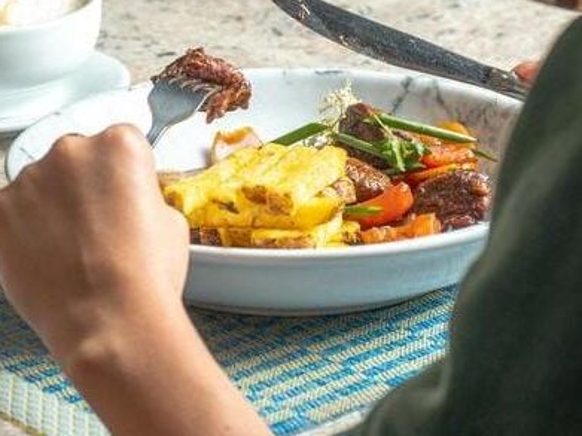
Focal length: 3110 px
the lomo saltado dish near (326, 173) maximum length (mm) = 155
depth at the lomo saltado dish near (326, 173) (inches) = 57
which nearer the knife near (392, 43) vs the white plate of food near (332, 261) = white plate of food
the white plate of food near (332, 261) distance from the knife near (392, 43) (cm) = 25
